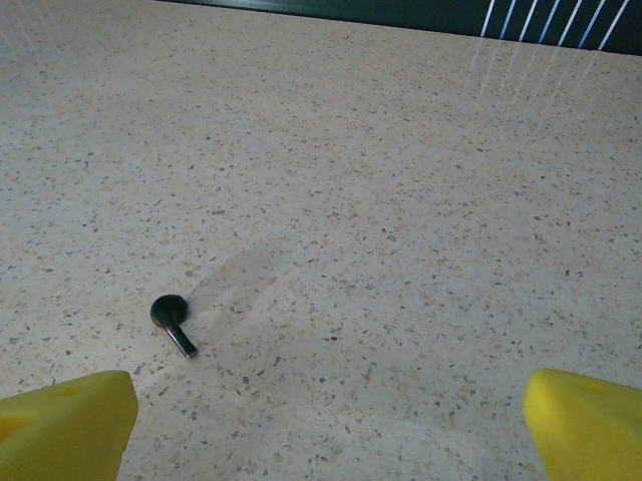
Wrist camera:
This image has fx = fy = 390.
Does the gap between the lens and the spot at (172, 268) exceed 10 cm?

Yep

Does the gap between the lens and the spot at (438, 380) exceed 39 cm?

Nope

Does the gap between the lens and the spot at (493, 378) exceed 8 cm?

Yep

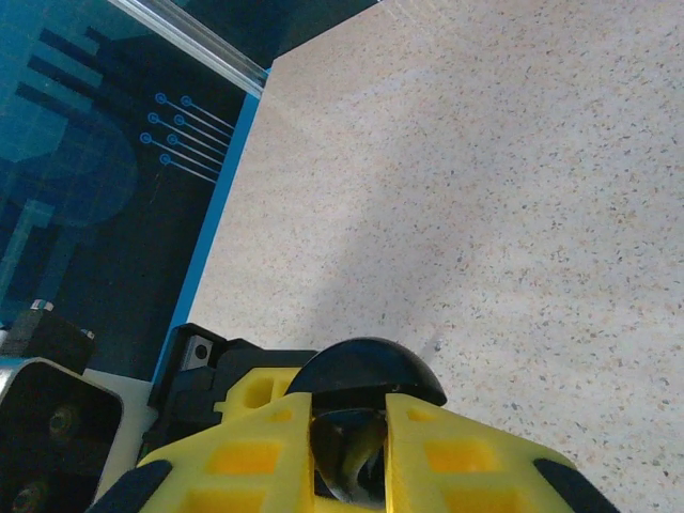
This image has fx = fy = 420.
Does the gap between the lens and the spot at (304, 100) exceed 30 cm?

Yep

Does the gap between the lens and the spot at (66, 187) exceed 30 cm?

Yep

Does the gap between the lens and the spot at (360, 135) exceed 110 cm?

Nope

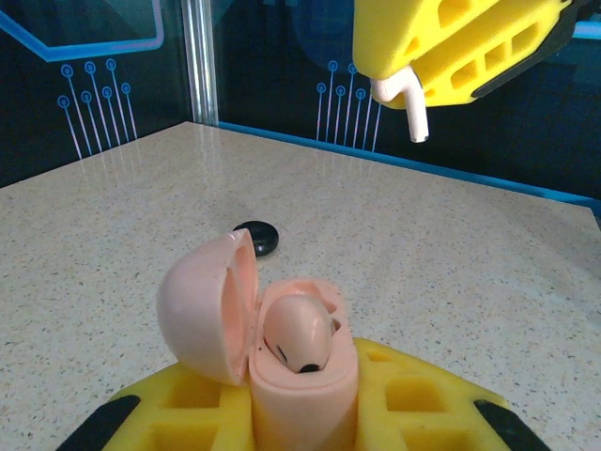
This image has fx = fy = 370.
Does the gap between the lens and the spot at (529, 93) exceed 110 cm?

Nope

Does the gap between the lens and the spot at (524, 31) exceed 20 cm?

Nope

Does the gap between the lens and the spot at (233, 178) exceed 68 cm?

Nope

